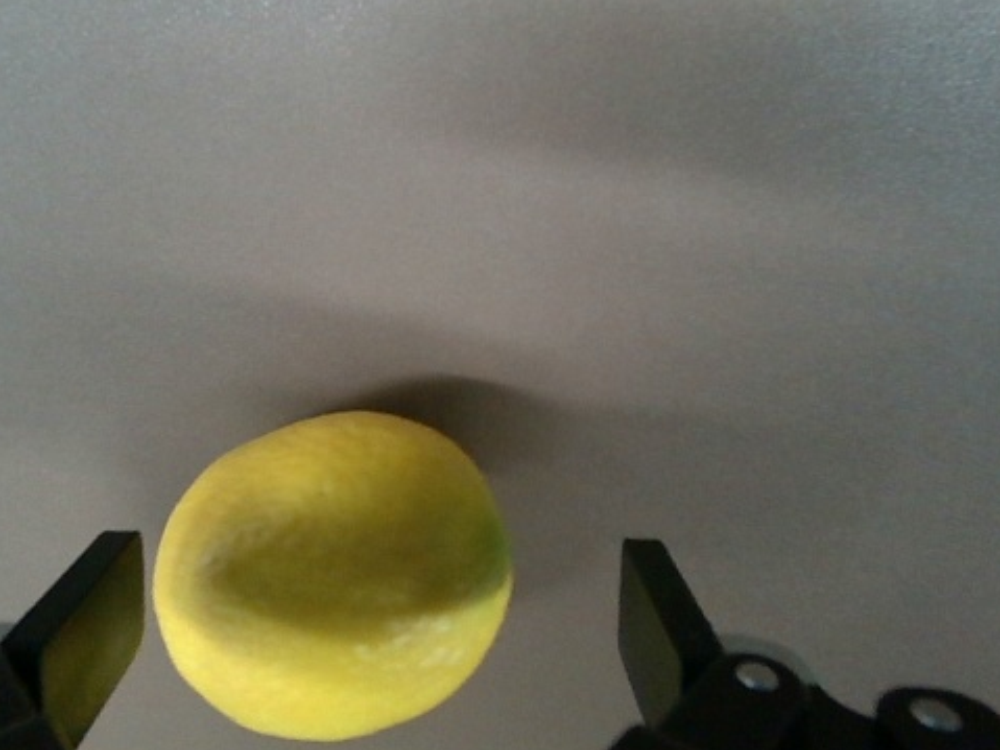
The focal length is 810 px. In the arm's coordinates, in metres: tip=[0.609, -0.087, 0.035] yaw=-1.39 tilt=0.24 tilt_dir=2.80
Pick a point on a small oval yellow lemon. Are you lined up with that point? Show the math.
Small oval yellow lemon: at (335, 573)
Where the gripper would land: (383, 578)
Gap right in the picture ≈ -0.005 m
Gap up in the picture ≈ 0.013 m
Picture right, in the arm's axes = (cos(yaw), sin(yaw)) = (cos(-1.39), sin(-1.39)) = (0.180, -0.984)
Picture up, in the arm's axes = (-sin(yaw), cos(yaw)) = (0.984, 0.180)
Move = gap right × picture right + gap up × picture up = -0.005 × (0.180, -0.984) + 0.013 × (0.984, 0.180) = (0.012, 0.007) m
Goal = tip + move = (0.609, -0.087) + (0.012, 0.007) = (0.621, -0.080) m
Length of the move = √(0.012² + 0.007²) = 0.014 m
Lined up (within 0.02 m)? 0.014 < 0.02, so yes
